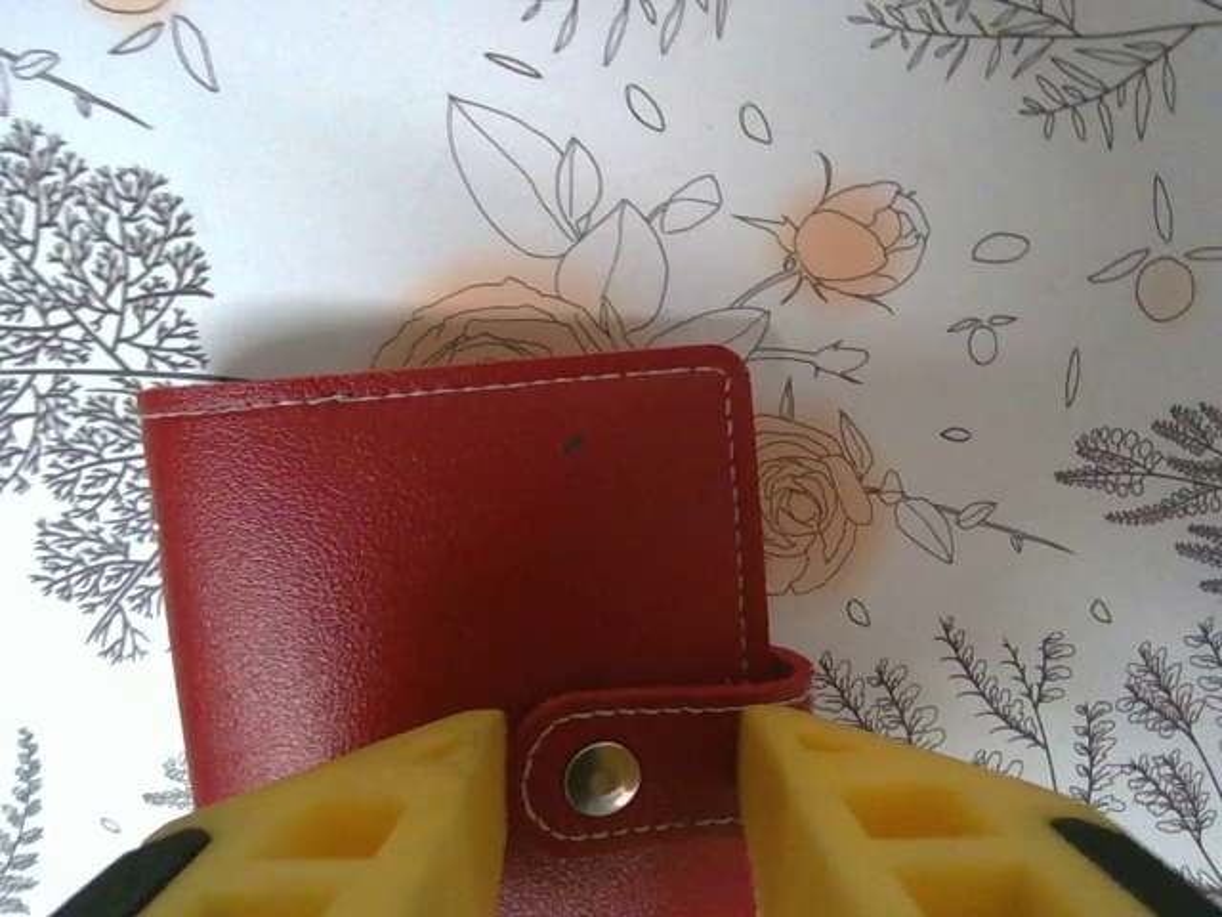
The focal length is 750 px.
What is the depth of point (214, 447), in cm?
8.7
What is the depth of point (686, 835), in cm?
9.2
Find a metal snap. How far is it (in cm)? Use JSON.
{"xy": [604, 778], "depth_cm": 8.9}
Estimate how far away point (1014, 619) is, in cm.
11.2
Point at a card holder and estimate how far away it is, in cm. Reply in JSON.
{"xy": [440, 574], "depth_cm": 9.0}
